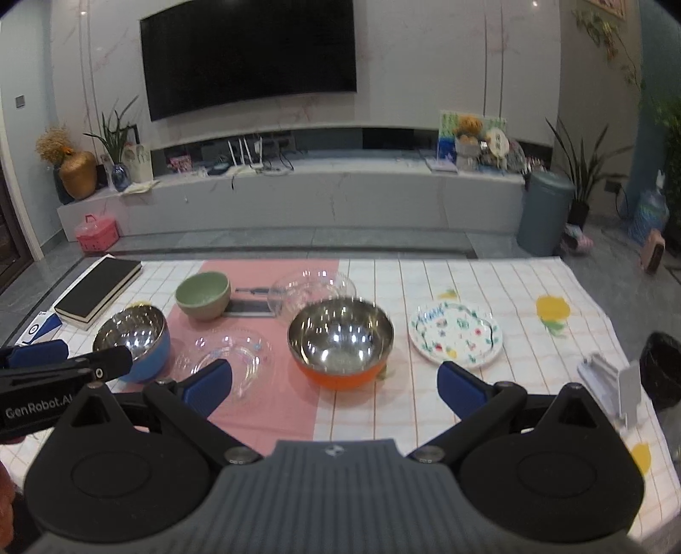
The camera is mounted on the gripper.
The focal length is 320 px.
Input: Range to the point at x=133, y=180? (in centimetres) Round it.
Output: Along the camera's viewing axis, the point at x=133, y=180 is 171 centimetres out.
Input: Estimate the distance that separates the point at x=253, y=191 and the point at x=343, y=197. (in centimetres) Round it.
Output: The estimated distance from the point at x=343, y=197 to the point at x=253, y=191 is 47 centimetres.
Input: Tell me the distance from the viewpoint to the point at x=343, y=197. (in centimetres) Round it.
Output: In this image, the depth of the point at x=343, y=197 is roughly 156 centimetres.
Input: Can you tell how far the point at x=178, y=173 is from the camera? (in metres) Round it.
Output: The point at x=178, y=173 sits 1.74 metres from the camera.
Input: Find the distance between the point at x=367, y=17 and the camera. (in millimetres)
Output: The point at x=367, y=17 lies at roughly 1182 millimetres from the camera.
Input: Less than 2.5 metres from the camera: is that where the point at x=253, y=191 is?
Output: yes
